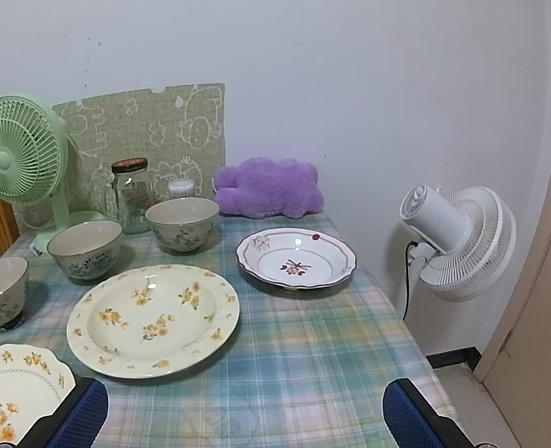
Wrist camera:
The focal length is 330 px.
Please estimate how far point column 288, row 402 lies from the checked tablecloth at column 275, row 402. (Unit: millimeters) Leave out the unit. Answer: 13
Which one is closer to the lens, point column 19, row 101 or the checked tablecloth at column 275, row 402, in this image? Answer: checked tablecloth at column 275, row 402
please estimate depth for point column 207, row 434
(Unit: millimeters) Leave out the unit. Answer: 240
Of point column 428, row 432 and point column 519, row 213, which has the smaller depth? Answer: point column 428, row 432
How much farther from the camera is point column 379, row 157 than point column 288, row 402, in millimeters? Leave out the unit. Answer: 496
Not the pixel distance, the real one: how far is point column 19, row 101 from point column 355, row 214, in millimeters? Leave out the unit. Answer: 771
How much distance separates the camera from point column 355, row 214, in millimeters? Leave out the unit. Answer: 829
